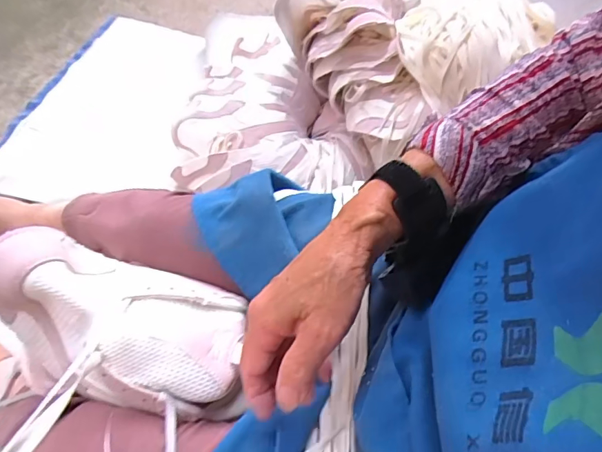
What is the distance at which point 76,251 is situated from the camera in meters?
0.381

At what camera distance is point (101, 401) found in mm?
371

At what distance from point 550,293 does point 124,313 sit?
0.293 metres

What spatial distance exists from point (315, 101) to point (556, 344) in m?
0.692

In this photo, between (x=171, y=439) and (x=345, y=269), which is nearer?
(x=345, y=269)

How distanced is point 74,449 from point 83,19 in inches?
42.58

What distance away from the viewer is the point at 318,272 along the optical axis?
0.891ft

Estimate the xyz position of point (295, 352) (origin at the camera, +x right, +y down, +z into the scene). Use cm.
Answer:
(-0.3, 7.6, 27.1)

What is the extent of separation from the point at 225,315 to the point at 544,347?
9.41 inches

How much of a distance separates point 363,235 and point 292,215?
14.3 cm

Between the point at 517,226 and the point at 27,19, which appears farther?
the point at 27,19

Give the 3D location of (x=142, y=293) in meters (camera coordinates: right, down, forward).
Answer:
(-0.125, 0.054, 0.362)

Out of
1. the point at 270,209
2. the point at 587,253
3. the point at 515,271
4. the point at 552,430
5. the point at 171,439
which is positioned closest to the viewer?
the point at 552,430

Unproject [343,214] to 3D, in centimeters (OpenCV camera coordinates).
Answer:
(2.8, -0.7, 28.9)

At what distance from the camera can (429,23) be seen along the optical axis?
61.2 cm

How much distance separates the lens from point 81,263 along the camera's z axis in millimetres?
376

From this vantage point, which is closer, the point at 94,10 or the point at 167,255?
the point at 167,255

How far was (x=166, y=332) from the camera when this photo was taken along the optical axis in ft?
1.134

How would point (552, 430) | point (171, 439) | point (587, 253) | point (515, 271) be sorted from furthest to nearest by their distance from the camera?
point (171, 439) > point (515, 271) > point (587, 253) > point (552, 430)

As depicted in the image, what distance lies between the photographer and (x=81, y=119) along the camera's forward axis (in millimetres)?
948

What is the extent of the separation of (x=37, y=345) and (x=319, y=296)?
0.249m

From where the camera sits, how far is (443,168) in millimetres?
290

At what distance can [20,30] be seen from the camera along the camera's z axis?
1097 millimetres
